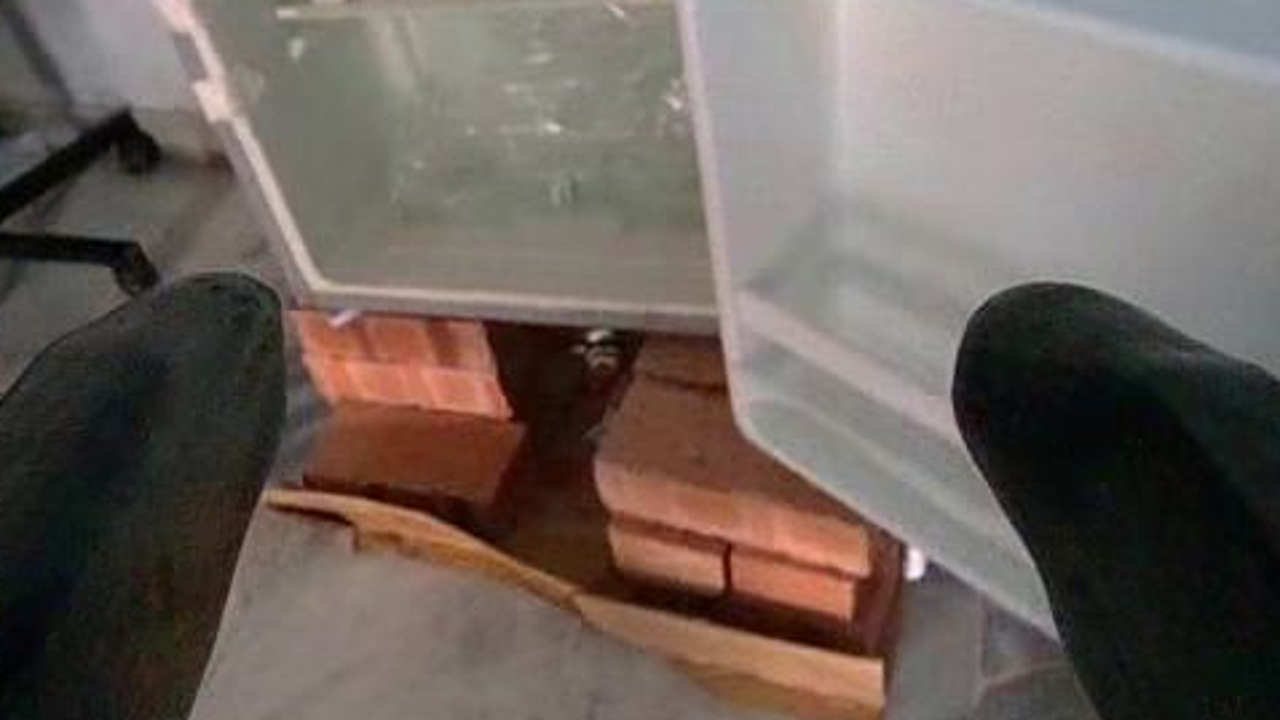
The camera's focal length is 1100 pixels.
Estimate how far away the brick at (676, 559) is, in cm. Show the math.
True size ≈ 9.1 cm
Endpoints: (610, 543), (727, 572)
Size in pixels = √((727 - 610)² + (572 - 543)²) = 121 px
Depth = focal length × true size / size in pixels = 1100 × 9.1 / 121 = 82.7 cm
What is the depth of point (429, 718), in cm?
86.8
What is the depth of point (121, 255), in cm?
128.8
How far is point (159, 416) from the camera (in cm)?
7.4
